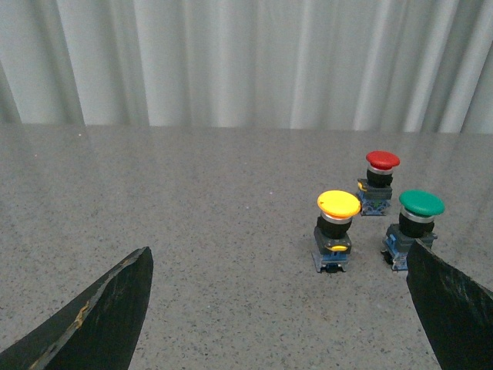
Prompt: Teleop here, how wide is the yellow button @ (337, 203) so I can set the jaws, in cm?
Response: Around 3.8 centimetres

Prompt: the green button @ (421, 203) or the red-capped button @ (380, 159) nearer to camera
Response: The green button

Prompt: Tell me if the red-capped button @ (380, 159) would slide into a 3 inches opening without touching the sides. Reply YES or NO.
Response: YES

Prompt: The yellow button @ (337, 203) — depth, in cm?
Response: Around 27.3 centimetres

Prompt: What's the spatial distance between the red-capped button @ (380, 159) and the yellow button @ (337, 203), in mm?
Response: Around 123 millimetres

